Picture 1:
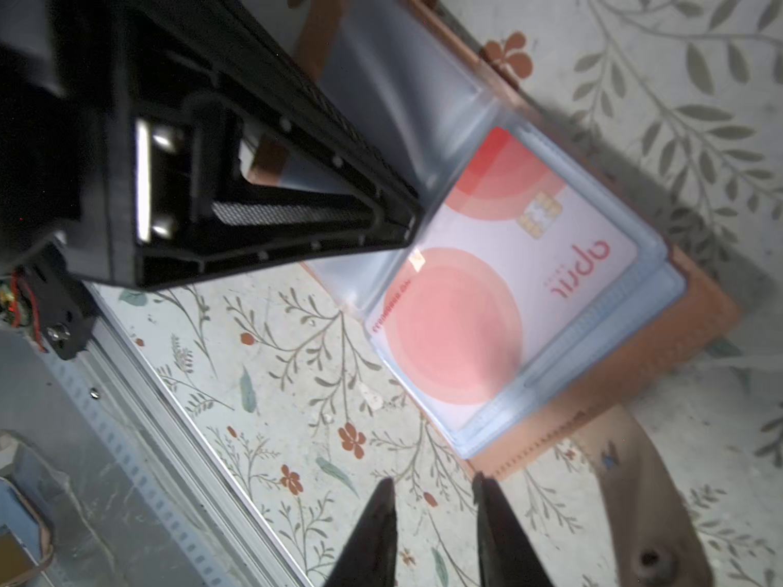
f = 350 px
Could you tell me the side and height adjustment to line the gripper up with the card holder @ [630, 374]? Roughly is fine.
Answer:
Translate 57 mm right and 23 mm up.
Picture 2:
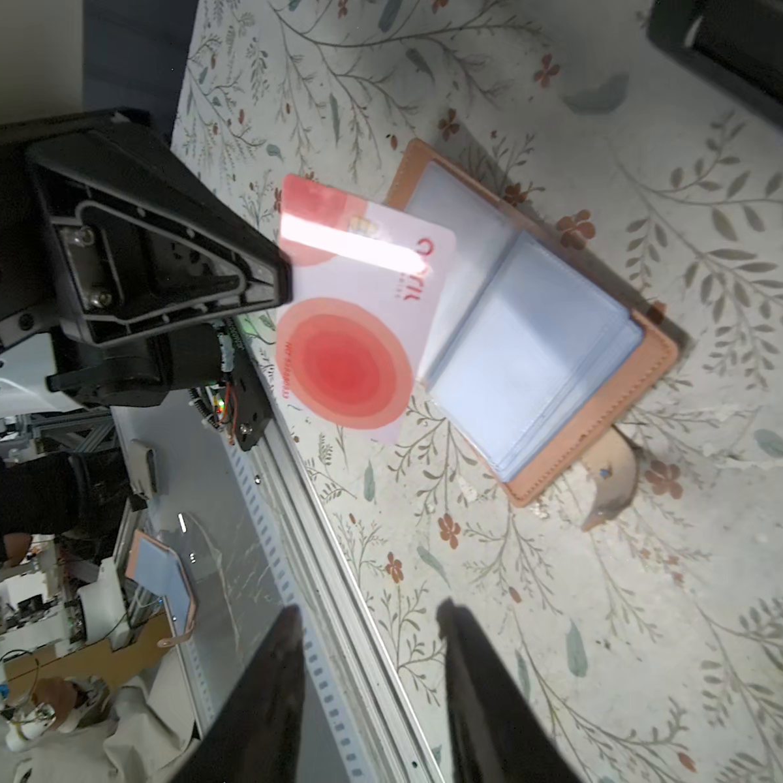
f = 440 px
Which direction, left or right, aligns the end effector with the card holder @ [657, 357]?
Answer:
Right!
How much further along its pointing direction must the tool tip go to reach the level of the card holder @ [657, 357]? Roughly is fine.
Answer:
It's 93 mm.
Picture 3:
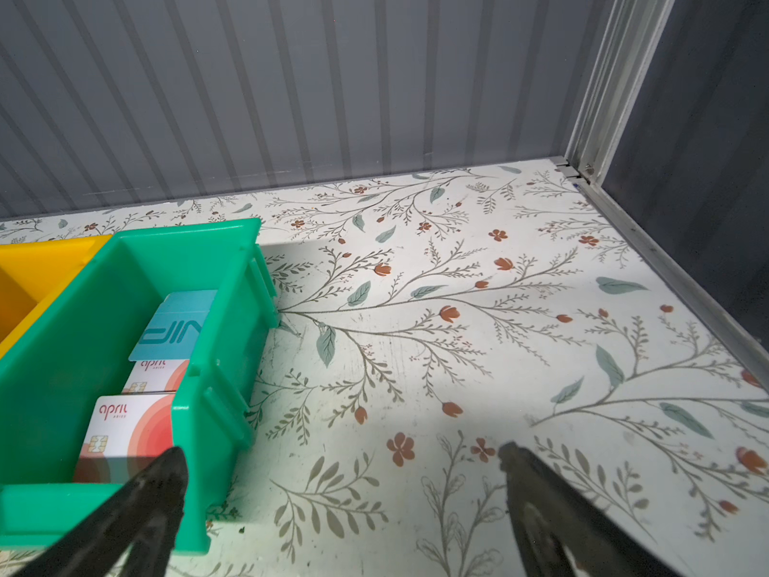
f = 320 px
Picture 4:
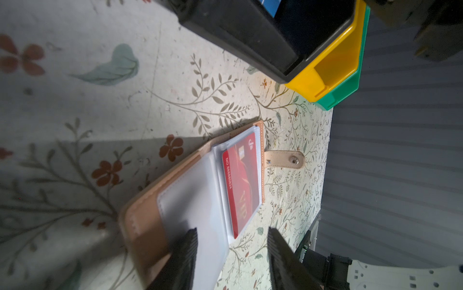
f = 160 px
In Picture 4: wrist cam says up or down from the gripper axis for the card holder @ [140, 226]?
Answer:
Go up to aim at the card holder @ [140, 226].
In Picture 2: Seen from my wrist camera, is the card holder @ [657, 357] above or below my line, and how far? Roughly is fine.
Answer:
The card holder @ [657, 357] is 21 mm up.
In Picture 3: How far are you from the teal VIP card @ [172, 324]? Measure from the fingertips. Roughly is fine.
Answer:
Estimated at 211 mm.
